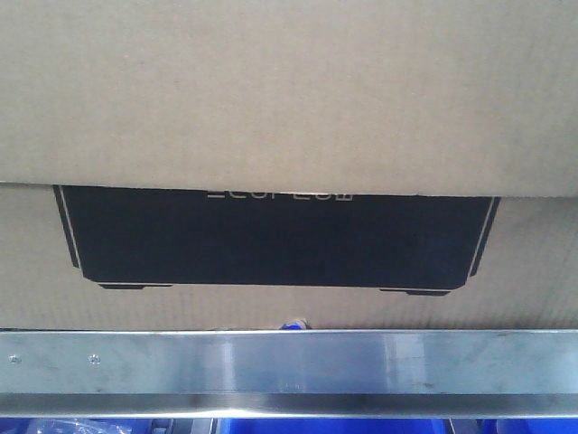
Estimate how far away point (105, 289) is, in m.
0.288
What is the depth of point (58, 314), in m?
0.297
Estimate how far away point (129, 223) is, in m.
0.261
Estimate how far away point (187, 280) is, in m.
0.284
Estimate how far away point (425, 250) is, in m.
0.275
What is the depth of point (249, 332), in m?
0.305
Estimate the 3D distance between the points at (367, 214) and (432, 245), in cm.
4.8
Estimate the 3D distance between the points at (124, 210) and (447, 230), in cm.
19.2
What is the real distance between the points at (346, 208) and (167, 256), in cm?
11.3
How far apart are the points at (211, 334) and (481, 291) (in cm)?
18.3
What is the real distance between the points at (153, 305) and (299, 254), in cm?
10.4
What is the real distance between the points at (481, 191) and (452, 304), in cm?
9.2
